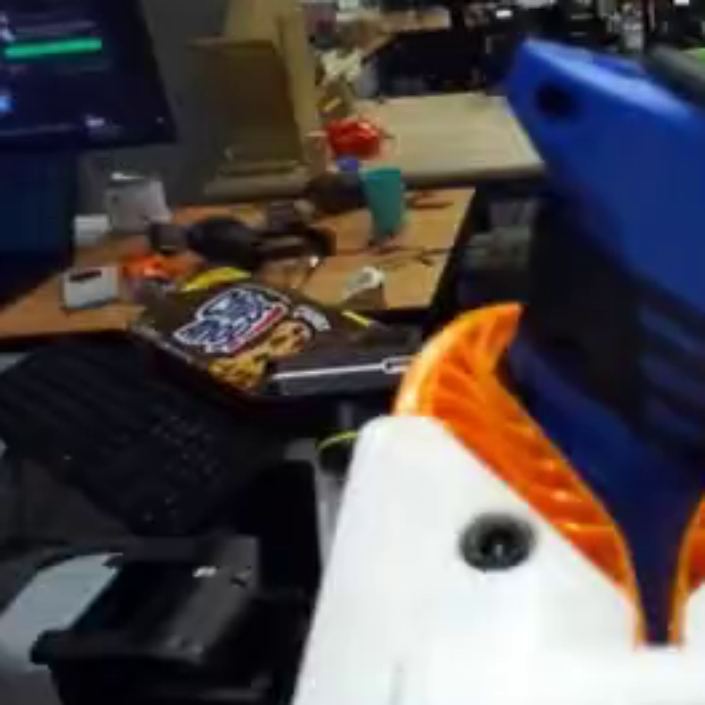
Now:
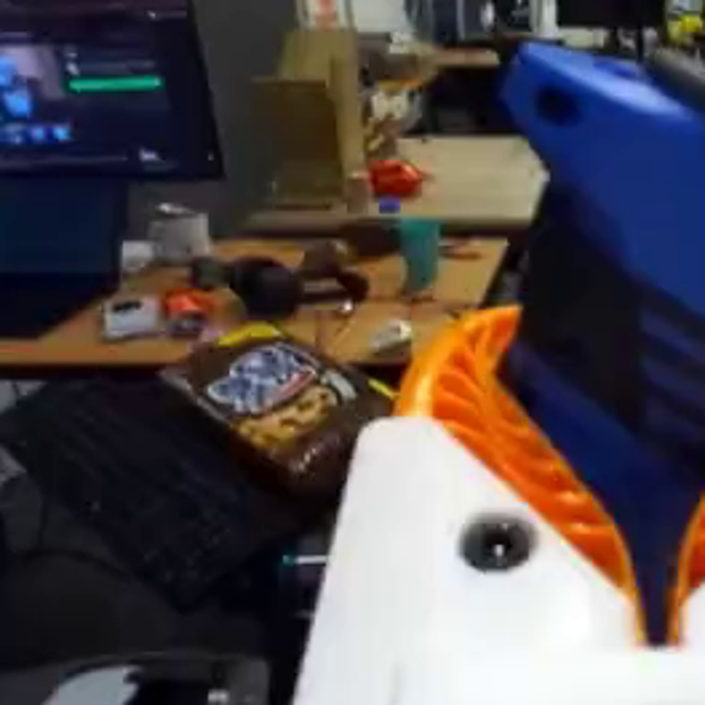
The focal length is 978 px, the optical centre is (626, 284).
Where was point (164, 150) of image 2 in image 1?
[111, 117]
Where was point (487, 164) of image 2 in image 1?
[447, 119]
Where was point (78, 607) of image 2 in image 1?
hidden
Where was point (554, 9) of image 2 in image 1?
out of view
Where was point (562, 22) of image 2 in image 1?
out of view
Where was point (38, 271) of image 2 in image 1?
out of view
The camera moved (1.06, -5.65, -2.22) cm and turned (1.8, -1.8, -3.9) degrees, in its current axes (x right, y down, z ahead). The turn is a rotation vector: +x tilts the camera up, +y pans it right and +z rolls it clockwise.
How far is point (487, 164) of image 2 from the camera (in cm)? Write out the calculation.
Match in image 1: (447, 119)
Lens distortion: small
Corrected for the turn = (447, 119) rotated by (-1.8, 1.8, 3.9) degrees = (490, 141)
Shift in y = 141 - 164 = -23 px
Pixels from centre = 141 - 284 = -143 px
Depth = (focal length · move down - pixels from centre · move ahead) / shift = (978 · (-5.65) - (-143) · (-2.22)) / (-23) = (-5525.7 - 317.46) / (-23) = -5843.16 / (-23) = 254.1 cm
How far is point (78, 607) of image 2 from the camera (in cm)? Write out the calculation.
Match in image 1: hidden, so can't triangulate
Depth ≈ 209.4 cm
